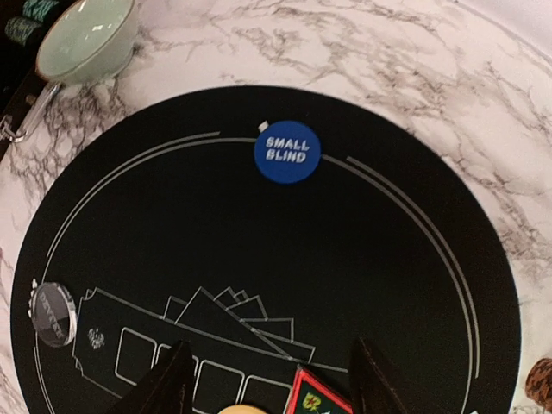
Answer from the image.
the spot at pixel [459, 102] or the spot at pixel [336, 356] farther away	The spot at pixel [459, 102]
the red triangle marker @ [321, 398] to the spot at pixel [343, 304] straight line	7.0 cm
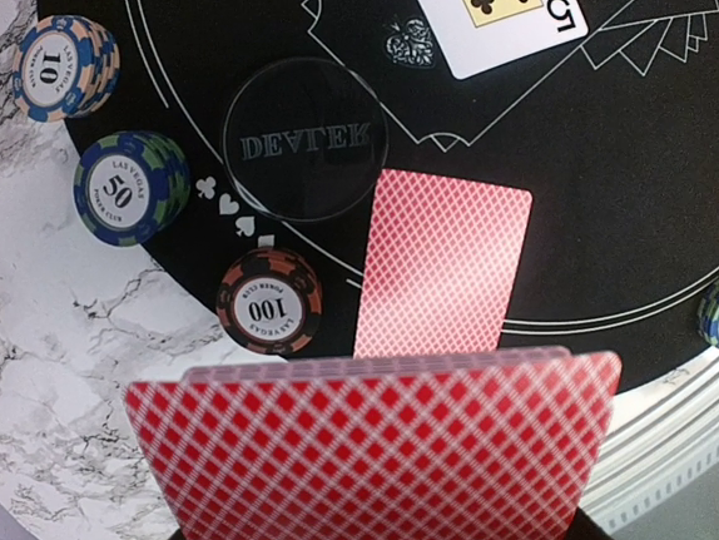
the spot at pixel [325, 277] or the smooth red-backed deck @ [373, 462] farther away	The spot at pixel [325, 277]
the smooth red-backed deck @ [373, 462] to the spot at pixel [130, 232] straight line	12.5 cm
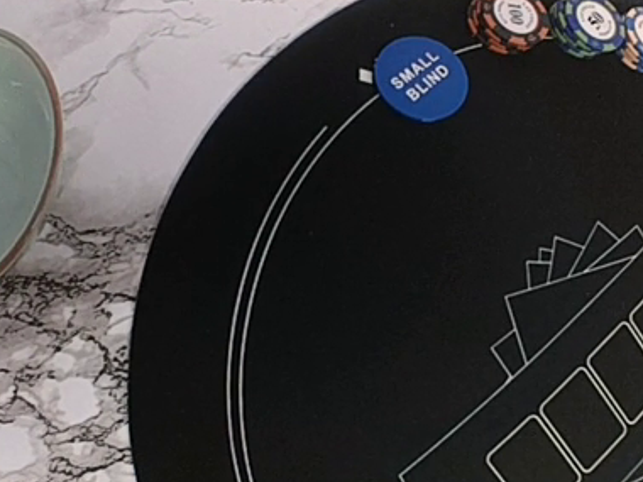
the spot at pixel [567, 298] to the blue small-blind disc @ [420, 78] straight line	13.4 cm
